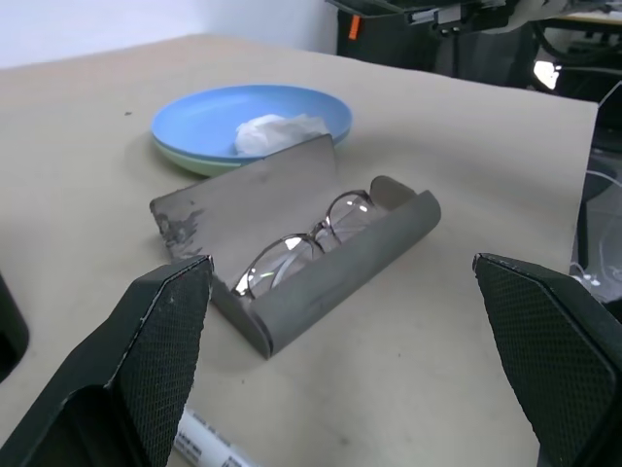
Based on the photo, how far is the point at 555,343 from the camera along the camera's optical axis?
69 mm

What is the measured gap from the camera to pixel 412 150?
0.391 m

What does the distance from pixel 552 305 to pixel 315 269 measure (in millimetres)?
134

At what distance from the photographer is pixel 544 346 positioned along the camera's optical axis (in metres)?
0.072

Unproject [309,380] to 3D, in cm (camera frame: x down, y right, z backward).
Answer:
(6.9, 0.0, -17.8)

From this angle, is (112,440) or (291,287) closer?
(112,440)

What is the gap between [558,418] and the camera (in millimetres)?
68

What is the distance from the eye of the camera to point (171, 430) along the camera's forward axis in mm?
74

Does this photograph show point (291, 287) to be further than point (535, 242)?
No

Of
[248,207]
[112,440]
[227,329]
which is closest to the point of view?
[112,440]

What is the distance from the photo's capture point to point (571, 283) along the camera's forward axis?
7.4 cm

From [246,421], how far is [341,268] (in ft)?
0.286

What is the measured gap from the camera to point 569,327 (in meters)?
0.065

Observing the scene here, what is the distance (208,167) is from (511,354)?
270 mm

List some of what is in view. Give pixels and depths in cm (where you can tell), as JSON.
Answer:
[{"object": "case", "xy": [322, 292], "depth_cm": 19.5}, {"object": "glasses", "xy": [301, 243]}, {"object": "green plate", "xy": [185, 162], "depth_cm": 31.5}]

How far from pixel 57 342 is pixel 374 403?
0.527 ft

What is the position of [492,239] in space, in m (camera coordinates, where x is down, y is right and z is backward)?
(0.005, 0.131, -0.273)

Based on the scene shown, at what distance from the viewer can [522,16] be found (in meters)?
0.216
